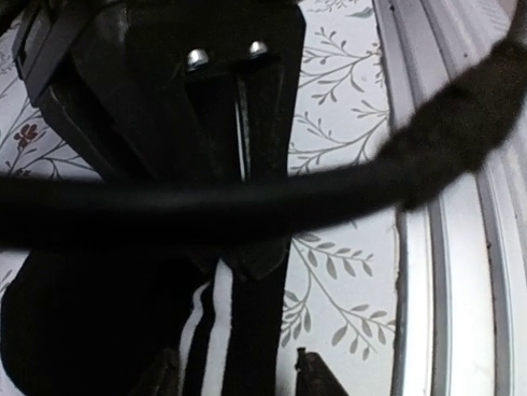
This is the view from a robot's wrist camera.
Operator: Does the gripper move away from the silver rail near <499, 252> when it travels right? Yes or no?
Robot: No.
Operator: Would moving the gripper to the right take it away from the socks near <81, 350>? Yes or no?
Robot: Yes.
Operator: With the socks near <81, 350> as the reference, is the silver rail near <499, 252> down or up on screen?
Robot: Up.
